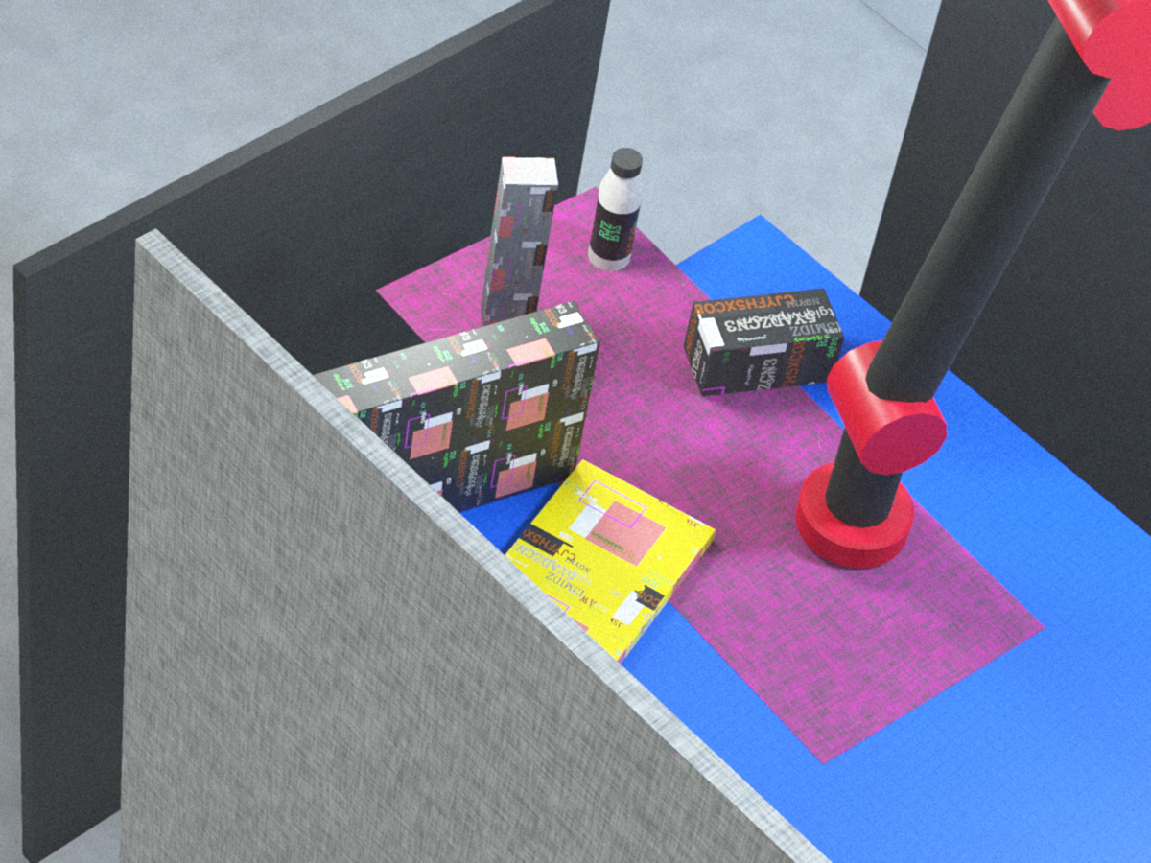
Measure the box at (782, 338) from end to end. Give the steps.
Real span ≈ 15.3 cm
Edges: (685, 350), (843, 332)
Apparent span = √((843 - 685)² + (350 - 332)²) = 159 px
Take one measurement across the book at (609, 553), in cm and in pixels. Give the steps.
Real span ≈ 14.7 cm
Edges: (545, 505), (668, 597)
Apparent span = √((668 - 545)² + (597 - 505)²) = 154 px
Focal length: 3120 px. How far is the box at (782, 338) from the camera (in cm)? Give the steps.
Distance = focal length · real span / apparent span = 3120 · 15.3 / 159 = 300.2 cm
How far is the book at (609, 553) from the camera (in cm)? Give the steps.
Distance = focal length · real span / apparent span = 3120 · 14.7 / 154 = 297.8 cm
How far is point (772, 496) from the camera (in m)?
2.944
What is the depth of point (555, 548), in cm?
285.0
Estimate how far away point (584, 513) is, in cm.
288.1
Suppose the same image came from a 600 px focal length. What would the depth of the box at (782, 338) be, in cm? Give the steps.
Distance = focal length · real span / apparent span = 600 · 15.3 / 159 = 57.7 cm
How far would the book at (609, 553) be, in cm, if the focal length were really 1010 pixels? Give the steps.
Distance = focal length · real span / apparent span = 1010 · 14.7 / 154 = 96.4 cm
